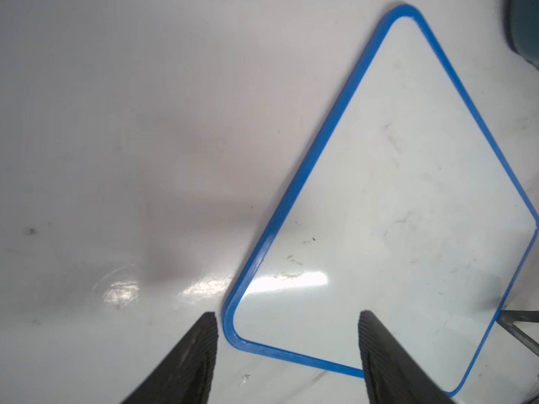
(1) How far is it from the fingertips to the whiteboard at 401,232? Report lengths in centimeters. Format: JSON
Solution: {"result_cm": 11.2}
